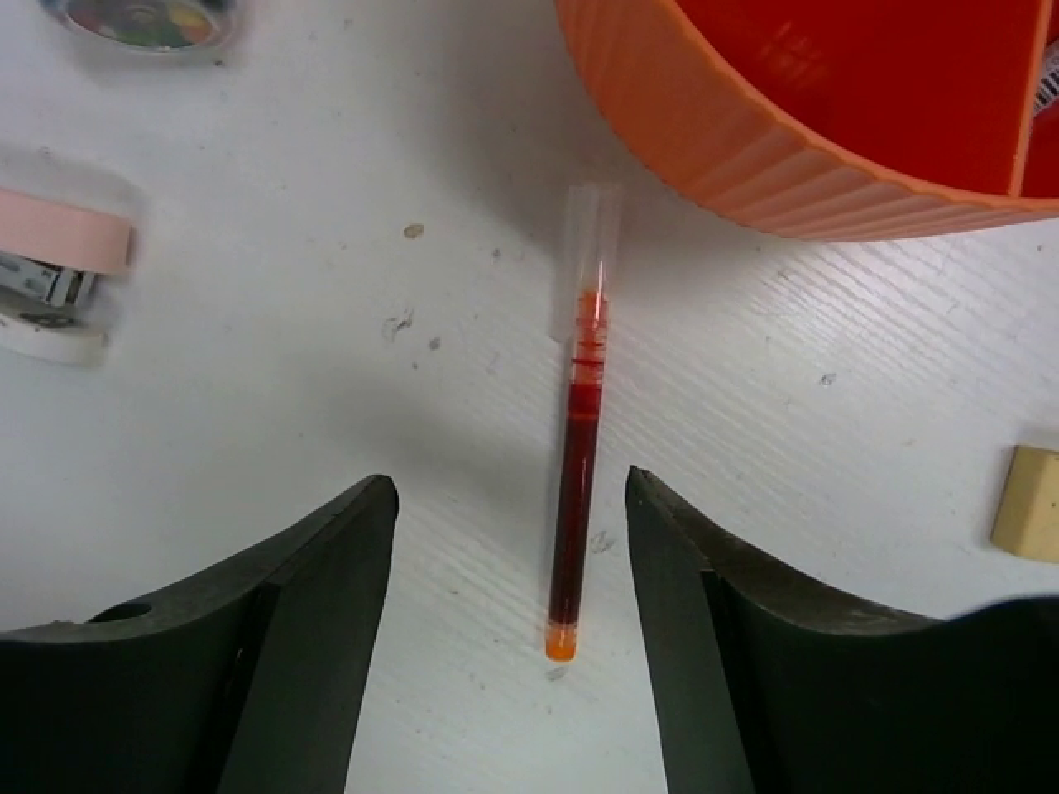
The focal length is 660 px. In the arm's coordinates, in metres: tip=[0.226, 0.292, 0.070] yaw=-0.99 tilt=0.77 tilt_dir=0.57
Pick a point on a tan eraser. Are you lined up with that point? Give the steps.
Tan eraser: pixel (1028, 502)
Going straight down, the gripper lands at: (514, 453)
Gap right in the image ≈ 0.152 m
Gap up in the image ≈ -0.017 m
Image right, in the arm's axes = (cos(yaw), sin(yaw)) = (cos(-0.99), sin(-0.99)) = (0.549, -0.836)
Image up, in the arm's axes = (-sin(yaw), cos(yaw)) = (0.836, 0.549)
Move = gap right × image right + gap up × image up = 0.152 × (0.549, -0.836) + (-0.017) × (0.836, 0.549) = (0.069, -0.136) m
Target = tip + move = (0.226, 0.292) + (0.069, -0.136) = (0.295, 0.156) m
Length of the move = √(0.069² + (-0.136)²) = 0.153 m
Lined up (within 0.02 m)? 0.153 ≥ 0.02, so no
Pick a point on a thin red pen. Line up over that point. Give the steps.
Thin red pen: pixel (579, 482)
Going straight down, the gripper lands at: (514, 453)
Gap right in the image ≈ 0.018 m
Gap up in the image ≈ -0.008 m
Image right, in the arm's axes = (cos(yaw), sin(yaw)) = (cos(-0.99), sin(-0.99)) = (0.549, -0.836)
Image up, in the arm's axes = (-sin(yaw), cos(yaw)) = (0.836, 0.549)
Move = gap right × image right + gap up × image up = 0.018 × (0.549, -0.836) + (-0.008) × (0.836, 0.549) = (0.003, -0.019) m
Target = tip + move = (0.226, 0.292) + (0.003, -0.019) = (0.229, 0.273) m
Length of the move = √(0.003² + (-0.019)²) = 0.019 m
Lined up before the move (within 0.02 m)? 0.019 < 0.02, so yes
